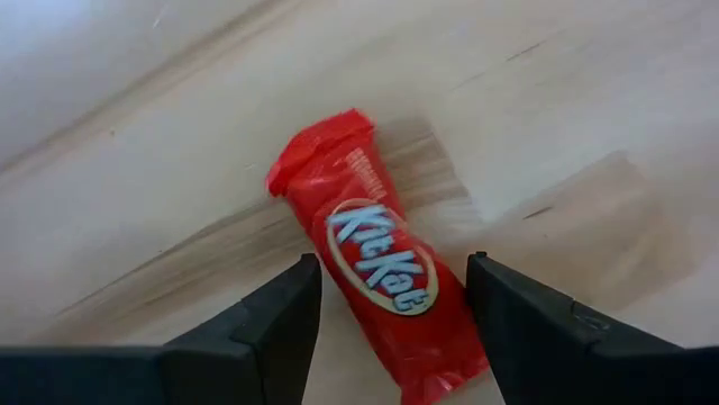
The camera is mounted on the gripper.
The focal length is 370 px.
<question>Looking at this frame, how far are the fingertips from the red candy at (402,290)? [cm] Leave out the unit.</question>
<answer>1.2</answer>
